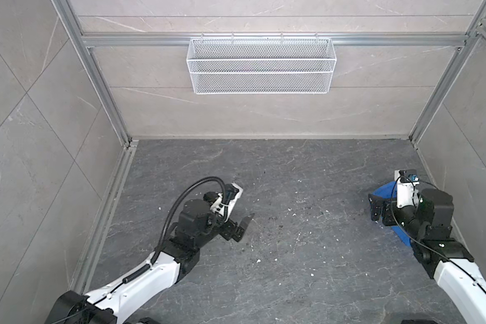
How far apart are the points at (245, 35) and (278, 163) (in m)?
0.467
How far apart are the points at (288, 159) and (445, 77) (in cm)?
60.6
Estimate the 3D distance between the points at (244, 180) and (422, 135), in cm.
75.9
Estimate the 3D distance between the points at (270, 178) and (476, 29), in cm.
77.9
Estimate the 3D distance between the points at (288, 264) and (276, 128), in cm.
56.0
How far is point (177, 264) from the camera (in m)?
0.600
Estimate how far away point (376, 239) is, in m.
0.954
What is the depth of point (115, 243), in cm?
94.2
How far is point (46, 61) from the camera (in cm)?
81.2
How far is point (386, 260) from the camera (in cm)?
91.4
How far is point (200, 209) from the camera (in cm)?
65.7
